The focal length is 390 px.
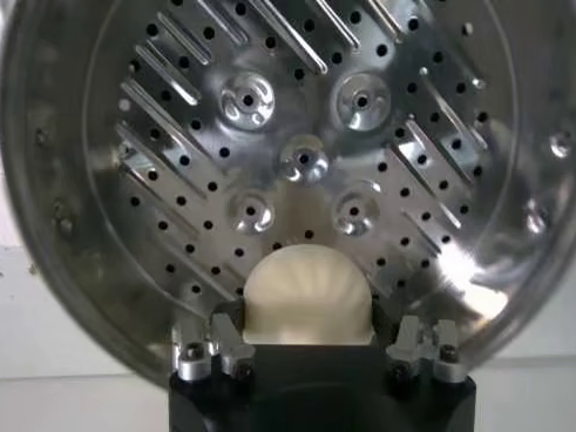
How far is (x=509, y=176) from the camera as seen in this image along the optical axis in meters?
0.248

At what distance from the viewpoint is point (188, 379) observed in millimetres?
141

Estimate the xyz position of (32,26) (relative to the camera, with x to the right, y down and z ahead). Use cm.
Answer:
(-11.7, -8.7, 17.5)

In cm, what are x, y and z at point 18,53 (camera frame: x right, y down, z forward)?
(-12.3, -7.4, 17.5)

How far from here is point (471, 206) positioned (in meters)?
0.260

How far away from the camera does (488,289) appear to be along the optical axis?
0.770 feet

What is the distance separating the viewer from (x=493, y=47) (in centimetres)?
22.8

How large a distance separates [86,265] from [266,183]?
12.2 centimetres

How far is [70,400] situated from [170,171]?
1.151 feet

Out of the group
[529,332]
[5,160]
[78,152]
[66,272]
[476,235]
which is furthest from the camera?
[529,332]

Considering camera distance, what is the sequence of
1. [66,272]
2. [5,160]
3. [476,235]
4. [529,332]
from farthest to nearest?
[529,332], [476,235], [66,272], [5,160]

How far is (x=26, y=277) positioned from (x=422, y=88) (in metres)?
0.456

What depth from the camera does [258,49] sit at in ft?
0.754

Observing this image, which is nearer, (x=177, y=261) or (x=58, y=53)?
(x=58, y=53)

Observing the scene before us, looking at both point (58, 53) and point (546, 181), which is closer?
point (58, 53)

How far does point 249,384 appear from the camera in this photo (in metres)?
0.140

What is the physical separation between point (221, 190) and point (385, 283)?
0.450 ft

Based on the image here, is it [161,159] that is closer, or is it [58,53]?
[58,53]

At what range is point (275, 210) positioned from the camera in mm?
265

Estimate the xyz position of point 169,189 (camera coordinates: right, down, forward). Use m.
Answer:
(-0.080, -0.018, 0.261)

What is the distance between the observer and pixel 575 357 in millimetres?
500

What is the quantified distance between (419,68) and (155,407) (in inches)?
16.98

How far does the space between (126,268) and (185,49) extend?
5.75 inches
